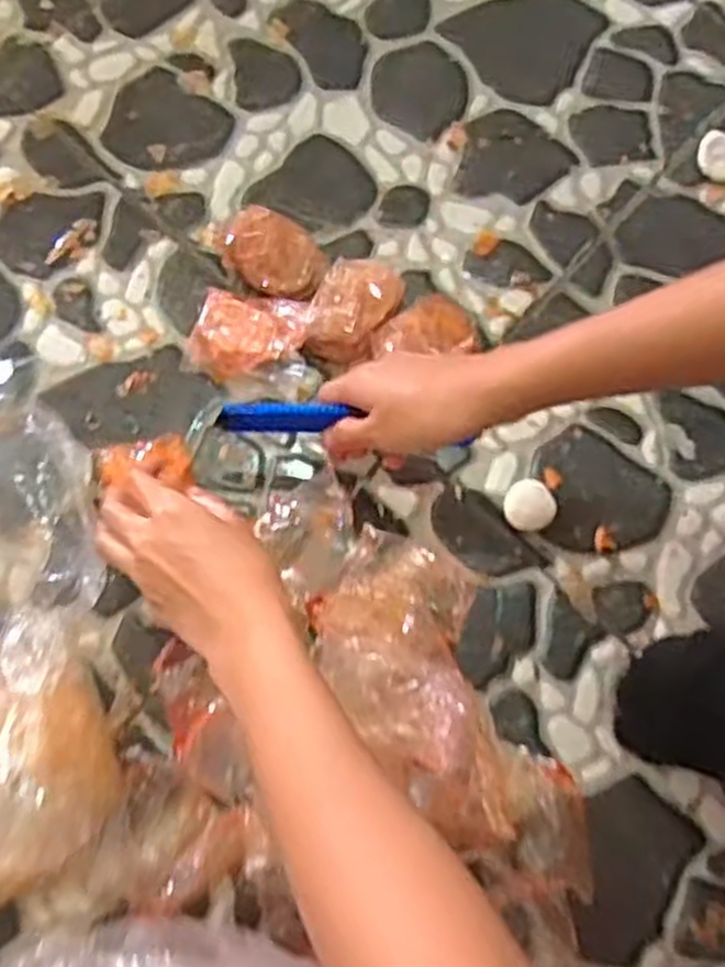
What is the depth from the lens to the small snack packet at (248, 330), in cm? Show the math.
Edge pixels: (188, 337), (305, 337)
Actual size across the line of sight ≈ 7.9 cm
Size in pixels = 305 − 188 = 117 px
Focal length ≈ 870 px
Depth = focal length × actual size / size in pixels = 870 × 7.9 / 117 = 58.7 cm
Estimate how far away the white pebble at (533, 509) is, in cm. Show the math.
Edge pixels: (501, 506), (557, 506)
Actual size across the line of sight ≈ 3.7 cm
Size in pixels = 557 − 501 = 56 px
Depth = focal length × actual size / size in pixels = 870 × 3.7 / 56 = 57.5 cm
